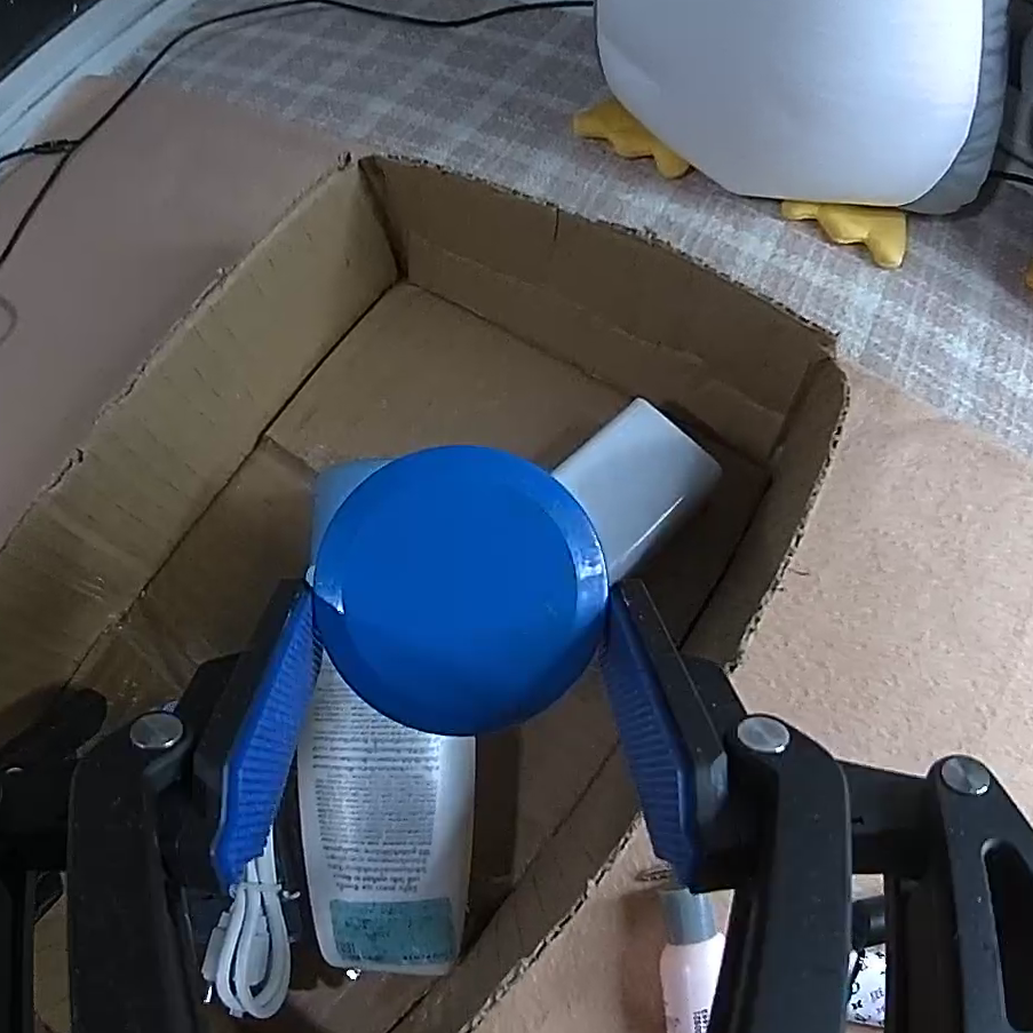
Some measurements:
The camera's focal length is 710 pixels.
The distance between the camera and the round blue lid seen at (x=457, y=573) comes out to 11.2 centimeters.
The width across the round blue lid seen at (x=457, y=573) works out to 4.8 centimeters.
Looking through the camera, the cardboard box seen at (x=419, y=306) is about 25.6 centimeters away.
